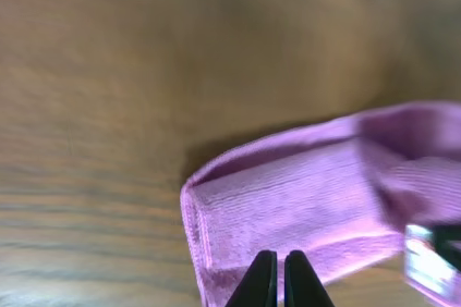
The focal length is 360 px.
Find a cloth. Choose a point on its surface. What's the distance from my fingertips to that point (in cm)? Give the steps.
Where the fingertips would meet: pixel (274, 268), depth: about 9.5 cm
Cloth: pixel (317, 191), depth: about 25.7 cm
Ahead = object depth - fingertip depth = 25.7 - 9.5 = 16.2 cm
Right of the fingertips: about 2.9 cm
Down from the fingertips: about 0.1 cm
Straight-line distance = sqrt(ahead^2 + right^2 + down^2) = sqrt(16.2^2 + 2.9^2 + 0.1^2) = 16.5 cm
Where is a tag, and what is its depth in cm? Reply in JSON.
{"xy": [429, 271], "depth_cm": 19.5}
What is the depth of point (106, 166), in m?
0.220
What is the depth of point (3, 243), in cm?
19.7
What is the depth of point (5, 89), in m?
0.202
